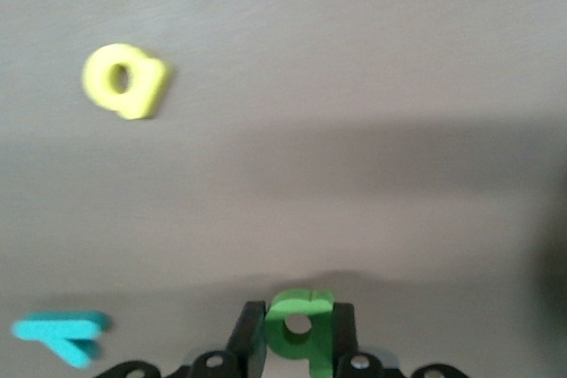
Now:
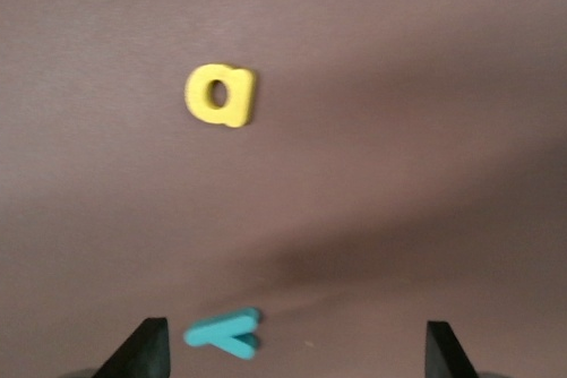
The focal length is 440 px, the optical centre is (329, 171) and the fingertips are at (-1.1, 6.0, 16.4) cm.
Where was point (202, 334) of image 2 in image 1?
[33, 329]
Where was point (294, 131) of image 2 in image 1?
[197, 141]
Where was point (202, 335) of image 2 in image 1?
[32, 329]
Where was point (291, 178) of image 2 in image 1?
[180, 188]
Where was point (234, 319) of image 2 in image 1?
[75, 321]
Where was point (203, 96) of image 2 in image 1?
[101, 77]
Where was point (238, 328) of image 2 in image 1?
[75, 332]
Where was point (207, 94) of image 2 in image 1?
[107, 76]
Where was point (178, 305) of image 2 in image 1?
[17, 288]
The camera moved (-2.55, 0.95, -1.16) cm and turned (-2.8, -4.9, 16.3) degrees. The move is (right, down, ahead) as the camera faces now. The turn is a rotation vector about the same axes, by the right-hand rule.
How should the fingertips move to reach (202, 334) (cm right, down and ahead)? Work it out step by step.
Same point in image 1: (33, 329)
Lens distortion: small
With the camera's turn undone = (33, 329) rotated by (2.8, 4.9, -16.3) degrees = (138, 365)
Disparity in x = 138 - 202 = -64 px
Pixels from centre = 138 - 329 = -191 px
Depth = (focal length · move right - pixels from centre · move ahead) / disparity = (440 · (-2.55) - (-191) · (-1.16)) / (-64) = (-1122 - 221.56) / (-64) = -1343.56 / (-64) = 21.0 cm
Right of the camera = (x - centre x) · depth / focal length = (202 - 329) · 21.0 / 440 = -6.1 cm
Down from the camera = (y - centre y) · depth / focal length = (334 - 171) · 21.0 / 440 = 7.8 cm
From the fingertips = (right, down, depth) - fingertips = (-6.1, 7.8, 21.0) - (-1.1, 6.0, 16.4) = (-5.0, 1.8, 4.6) cm
Between the fingers? no
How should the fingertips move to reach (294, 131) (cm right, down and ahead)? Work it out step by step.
Same point in image 1: (197, 141)
Lens distortion: small
With the camera's turn undone = (197, 141) rotated by (2.8, 4.9, -16.3) degrees = (230, 153)
Disparity in x = 230 - 294 = -64 px
Pixels from centre = 230 - 329 = -99 px
Depth = (focal length · move right - pixels from centre · move ahead) / disparity = (440 · (-2.55) - (-99) · (-1.16)) / (-64) = (-1122 - 114.84) / (-64) = -1236.84 / (-64) = 19.3 cm
Right of the camera = (x - centre x) · depth / focal length = (294 - 329) · 19.3 / 440 = -1.5 cm
Down from the camera = (y - centre y) · depth / focal length = (131 - 171) · 19.3 / 440 = -1.8 cm
From the fingertips = (right, down, depth) - fingertips = (-1.5, -1.8, 19.3) - (-1.1, 6.0, 16.4) = (-0.4, -7.8, 2.9) cm
Between the fingers? no
